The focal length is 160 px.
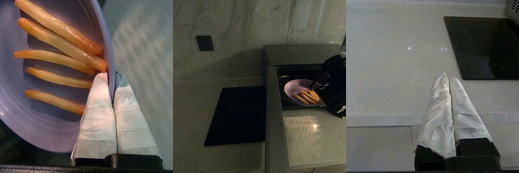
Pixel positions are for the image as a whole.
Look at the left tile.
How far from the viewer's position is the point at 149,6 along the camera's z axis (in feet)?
0.659

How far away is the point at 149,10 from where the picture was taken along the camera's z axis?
204 mm

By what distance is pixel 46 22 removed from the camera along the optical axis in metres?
0.140

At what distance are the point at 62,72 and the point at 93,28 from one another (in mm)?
57

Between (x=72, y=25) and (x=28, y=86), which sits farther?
(x=28, y=86)

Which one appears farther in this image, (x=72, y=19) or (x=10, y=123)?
(x=10, y=123)

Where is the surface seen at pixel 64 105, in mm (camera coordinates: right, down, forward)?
(-23, 21, 171)

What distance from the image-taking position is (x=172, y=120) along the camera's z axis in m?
0.235

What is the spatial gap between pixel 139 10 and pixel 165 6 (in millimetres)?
34

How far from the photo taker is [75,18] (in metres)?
0.138

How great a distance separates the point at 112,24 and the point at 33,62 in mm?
133

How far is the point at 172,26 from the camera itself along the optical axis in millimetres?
192

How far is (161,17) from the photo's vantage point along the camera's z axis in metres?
0.197

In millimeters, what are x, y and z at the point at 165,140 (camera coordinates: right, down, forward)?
(129, 88, 254)

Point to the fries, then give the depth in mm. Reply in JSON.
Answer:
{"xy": [58, 56], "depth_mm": 153}

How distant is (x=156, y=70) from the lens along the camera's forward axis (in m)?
0.227

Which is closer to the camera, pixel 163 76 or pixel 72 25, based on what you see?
pixel 72 25
